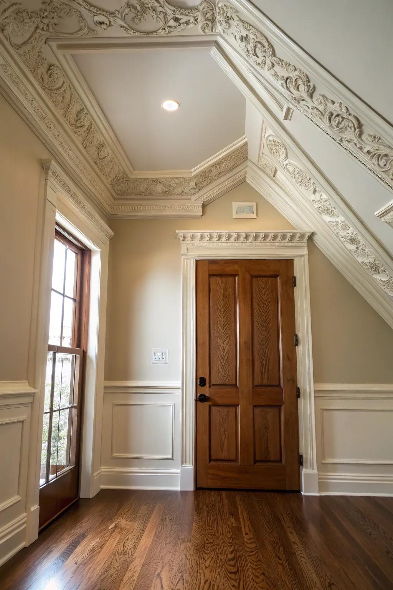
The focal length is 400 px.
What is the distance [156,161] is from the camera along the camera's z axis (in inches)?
142

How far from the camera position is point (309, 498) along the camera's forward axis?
3262 millimetres

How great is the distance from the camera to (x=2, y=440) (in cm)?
207

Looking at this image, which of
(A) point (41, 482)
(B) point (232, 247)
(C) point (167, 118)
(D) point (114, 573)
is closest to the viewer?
(D) point (114, 573)

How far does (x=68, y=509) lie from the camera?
293 cm

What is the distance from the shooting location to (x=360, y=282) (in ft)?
11.6

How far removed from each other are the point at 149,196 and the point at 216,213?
0.67 m

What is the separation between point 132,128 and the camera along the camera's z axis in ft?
10.2

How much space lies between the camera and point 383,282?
128 inches

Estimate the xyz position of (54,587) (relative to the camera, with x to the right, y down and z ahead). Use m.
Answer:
(-0.68, 1.39, 1.89)

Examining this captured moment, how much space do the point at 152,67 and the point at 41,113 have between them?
75cm

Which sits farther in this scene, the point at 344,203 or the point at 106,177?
the point at 106,177

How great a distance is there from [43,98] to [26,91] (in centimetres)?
15

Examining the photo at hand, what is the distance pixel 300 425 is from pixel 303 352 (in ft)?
2.06

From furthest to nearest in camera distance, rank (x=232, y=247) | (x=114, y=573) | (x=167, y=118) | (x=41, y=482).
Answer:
(x=232, y=247)
(x=167, y=118)
(x=41, y=482)
(x=114, y=573)

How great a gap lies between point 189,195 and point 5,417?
2.59 meters

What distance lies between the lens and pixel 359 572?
2.08 metres

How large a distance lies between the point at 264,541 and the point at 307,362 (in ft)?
5.06

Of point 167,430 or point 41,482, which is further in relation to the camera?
point 167,430

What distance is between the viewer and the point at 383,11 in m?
1.66

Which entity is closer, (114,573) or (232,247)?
(114,573)

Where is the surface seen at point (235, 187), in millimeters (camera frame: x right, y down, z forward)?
(386, -1062, 3947)

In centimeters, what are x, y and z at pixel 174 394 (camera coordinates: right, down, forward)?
(-20, 90, 360)
